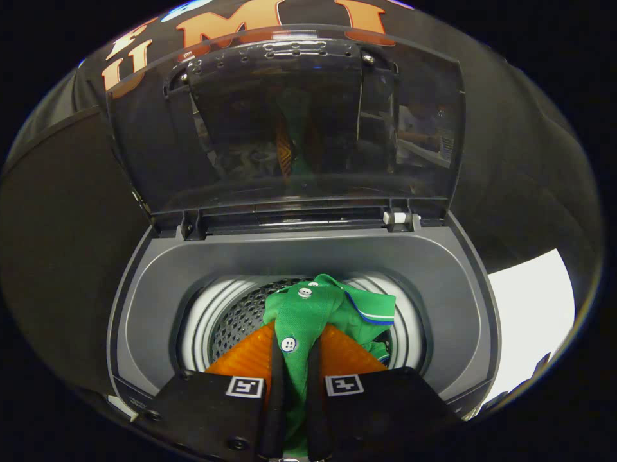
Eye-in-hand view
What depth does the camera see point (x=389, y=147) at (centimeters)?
19.3 cm
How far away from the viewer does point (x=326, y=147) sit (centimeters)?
19.4 cm
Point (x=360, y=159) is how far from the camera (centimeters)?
20.5 cm
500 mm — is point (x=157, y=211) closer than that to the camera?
Yes
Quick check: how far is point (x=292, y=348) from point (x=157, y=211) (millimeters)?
262 mm
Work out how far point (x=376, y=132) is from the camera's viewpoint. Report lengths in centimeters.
18.1 cm
